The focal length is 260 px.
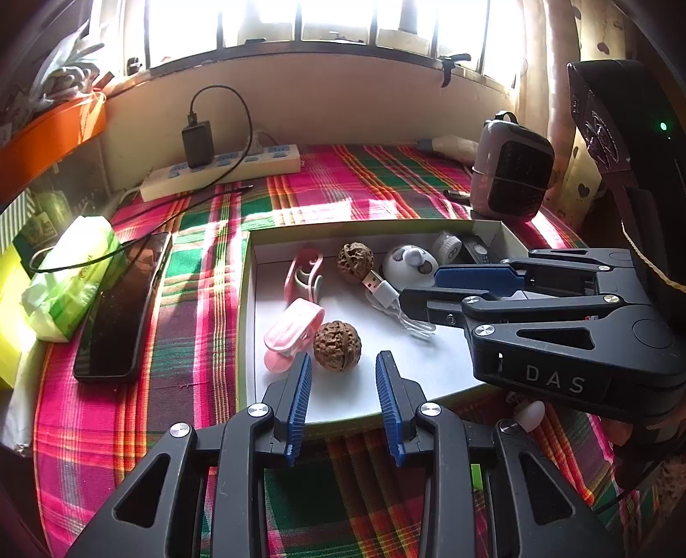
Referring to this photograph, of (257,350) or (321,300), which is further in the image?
(321,300)

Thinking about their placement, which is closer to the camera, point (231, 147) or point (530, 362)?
point (530, 362)

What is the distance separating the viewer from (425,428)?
0.233ft

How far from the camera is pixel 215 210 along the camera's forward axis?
0.27 m

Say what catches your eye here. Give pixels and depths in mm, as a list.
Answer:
- pink clip [292,328]: 143 mm
- walnut [337,346]: 139 mm

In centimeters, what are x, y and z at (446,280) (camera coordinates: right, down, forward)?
(6.4, -0.7, 15.6)

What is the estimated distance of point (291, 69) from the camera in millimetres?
331

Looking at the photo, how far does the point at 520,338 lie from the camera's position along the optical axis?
6.6 cm

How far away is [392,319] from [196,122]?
1.244ft

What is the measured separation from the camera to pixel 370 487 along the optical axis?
0.11 m

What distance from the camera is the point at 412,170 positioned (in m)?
0.39

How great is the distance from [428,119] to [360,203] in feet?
1.15

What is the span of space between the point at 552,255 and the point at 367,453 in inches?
6.13

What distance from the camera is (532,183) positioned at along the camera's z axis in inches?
9.82

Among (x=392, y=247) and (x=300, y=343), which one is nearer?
(x=300, y=343)

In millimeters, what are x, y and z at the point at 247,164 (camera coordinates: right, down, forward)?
(-133, -178, 322)

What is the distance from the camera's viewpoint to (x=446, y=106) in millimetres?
437

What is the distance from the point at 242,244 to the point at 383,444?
0.663 ft
